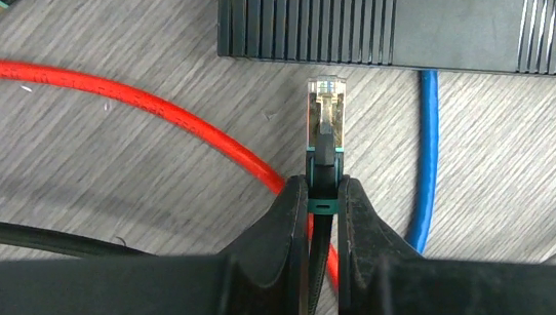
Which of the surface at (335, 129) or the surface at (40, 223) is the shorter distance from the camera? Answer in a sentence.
The surface at (335, 129) is the nearer one.
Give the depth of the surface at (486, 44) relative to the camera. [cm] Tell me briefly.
Looks like 12.3 cm.
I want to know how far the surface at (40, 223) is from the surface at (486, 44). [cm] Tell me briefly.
Estimated: 15.7 cm.
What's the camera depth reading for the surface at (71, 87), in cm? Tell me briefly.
14.8 cm.
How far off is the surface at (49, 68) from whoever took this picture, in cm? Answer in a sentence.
That's 14.7 cm.
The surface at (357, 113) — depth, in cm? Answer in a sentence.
It's 16.0 cm away.
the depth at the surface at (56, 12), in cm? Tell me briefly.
Depth: 14.8 cm.
